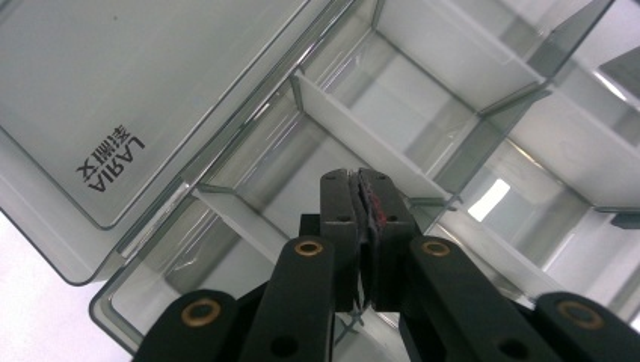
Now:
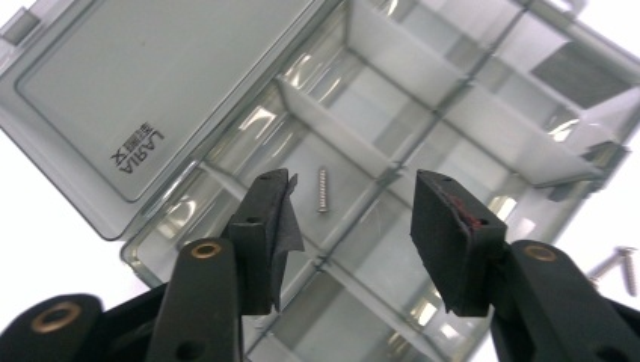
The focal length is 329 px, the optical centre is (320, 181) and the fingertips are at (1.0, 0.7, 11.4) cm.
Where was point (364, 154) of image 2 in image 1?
[394, 165]
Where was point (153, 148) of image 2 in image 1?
[131, 160]
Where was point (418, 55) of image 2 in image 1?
[481, 46]
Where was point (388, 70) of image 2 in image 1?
[425, 59]
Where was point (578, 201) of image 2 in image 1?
out of view
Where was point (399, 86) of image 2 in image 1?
[437, 80]
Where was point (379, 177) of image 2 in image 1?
[412, 194]
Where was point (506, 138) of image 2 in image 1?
[576, 151]
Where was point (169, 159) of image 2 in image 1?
[154, 173]
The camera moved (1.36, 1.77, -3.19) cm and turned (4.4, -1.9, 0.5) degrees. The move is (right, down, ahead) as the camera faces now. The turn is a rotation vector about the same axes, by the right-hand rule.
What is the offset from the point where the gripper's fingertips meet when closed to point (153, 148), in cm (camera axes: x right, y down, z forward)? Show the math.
Match in image 1: (131, 160)
Lens distortion: small
Without the rotation = (131, 160) rotated by (-4.4, 1.9, -0.5) degrees = (145, 187)
Parallax in y = 187 - 148 = 39 px
Pixels from centre = 187 - 181 = 6 px
Depth = (focal length * move down - pixels from centre * move ahead) / parallax = (329 * 1.77 - 6 * (-3.19)) / 39 = (582.33 - (-19.14)) / 39 = 601.47 / 39 = 15.4 cm
Right of the camera = (x - centre x) * depth / focal length = (153 - 320) * 15.4 / 329 = -7.8 cm
Down from the camera = (y - centre y) * depth / focal length = (148 - 181) * 15.4 / 329 = -1.5 cm
From the fingertips = (right, down, depth) - fingertips = (-7.8, -1.5, 15.4) - (1.0, 0.7, 11.4) = (-8.8, -2.2, 4.0) cm
Between the fingers? no
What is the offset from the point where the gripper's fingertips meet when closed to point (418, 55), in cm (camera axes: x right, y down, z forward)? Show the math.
Match in image 1: (481, 46)
Lens distortion: small
Without the rotation = (481, 46) rotated by (-4.4, 1.9, -0.5) degrees = (489, 71)
Parallax in x = 489 - 418 = 71 px
Pixels from centre = 489 - 320 = 169 px
Depth = (focal length * move right - pixels from centre * move ahead) / parallax = (329 * 1.36 - 169 * (-3.19)) / 71 = (447.44 - (-539.11)) / 71 = 986.55 / 71 = 13.9 cm
Right of the camera = (x - centre x) * depth / focal length = (418 - 320) * 13.9 / 329 = 4.1 cm
Down from the camera = (y - centre y) * depth / focal length = (55 - 181) * 13.9 / 329 = -5.3 cm
From the fingertips = (right, down, depth) - fingertips = (4.1, -5.3, 13.9) - (1.0, 0.7, 11.4) = (3.1, -6.0, 2.5) cm
Between the fingers? no
